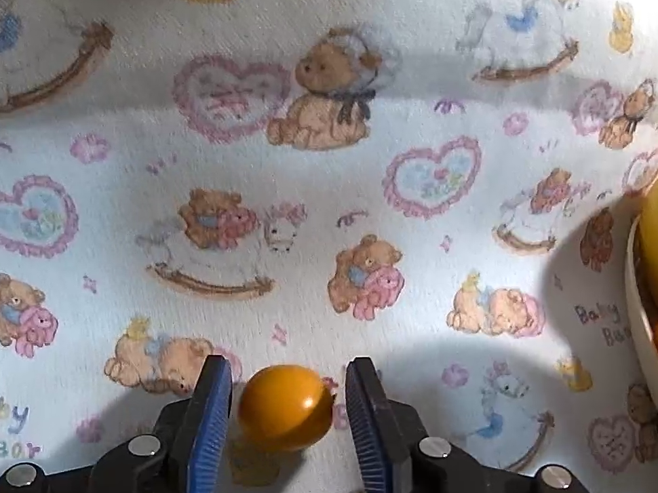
<question>I'm curious how wide the yellow cherry tomato @ (284, 408) is. Round it.</question>
<answer>roughly 3 centimeters</answer>
<question>What's the depth of the yellow cherry tomato @ (284, 408) in this frame? Round it.</question>
<answer>roughly 11 centimeters</answer>
<question>Tell me the distance between the bear-print cloth @ (83, 91) and the yellow cherry tomato @ (284, 408). Round it.</question>
<answer>roughly 10 centimeters</answer>
